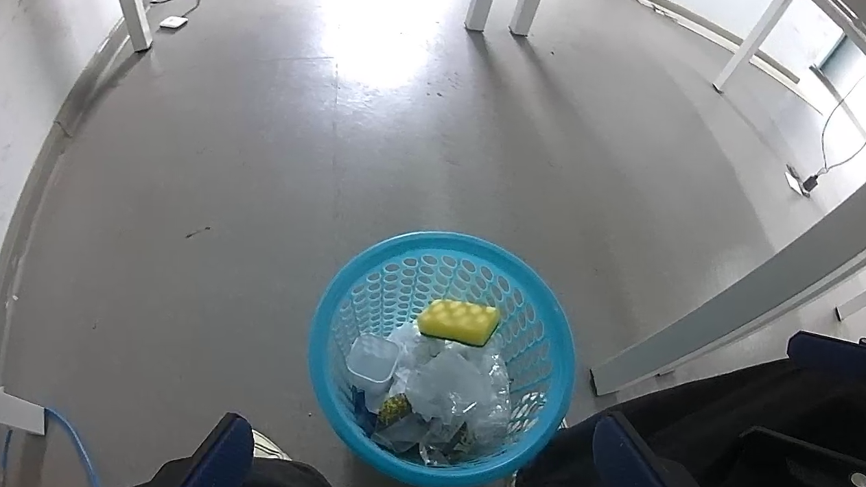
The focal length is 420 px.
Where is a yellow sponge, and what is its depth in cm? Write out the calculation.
Location: (458, 321)
Edges: (419, 313), (496, 329)
Size in pixels = sqrt((496 - 419)^2 + (329 - 313)^2) = 79 px
Real size ≈ 9.6 cm
Depth = focal length * real size / size in pixels = 420 * 9.6 / 79 = 51.0 cm
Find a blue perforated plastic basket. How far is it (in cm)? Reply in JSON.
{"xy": [348, 289], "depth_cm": 42.4}
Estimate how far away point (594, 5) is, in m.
1.352
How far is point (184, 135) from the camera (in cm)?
74.7
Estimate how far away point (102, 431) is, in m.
0.501
